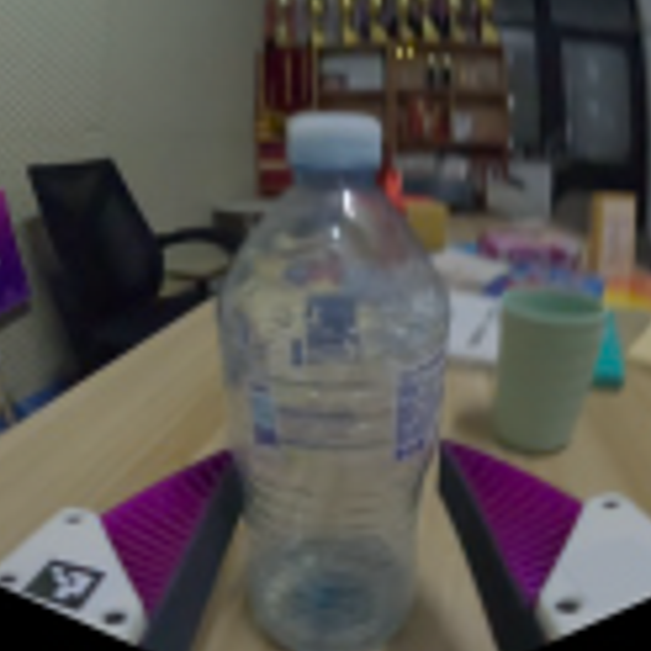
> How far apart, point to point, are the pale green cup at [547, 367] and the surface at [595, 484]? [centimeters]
It comes to 9 cm.
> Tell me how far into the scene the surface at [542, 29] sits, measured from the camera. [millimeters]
Close to 2813 mm.
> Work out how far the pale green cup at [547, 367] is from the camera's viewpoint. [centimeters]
Roughly 28 cm from the viewpoint.
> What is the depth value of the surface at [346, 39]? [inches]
Looks like 116 in.
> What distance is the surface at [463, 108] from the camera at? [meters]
Looks like 3.04 m.
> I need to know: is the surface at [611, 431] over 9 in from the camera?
yes
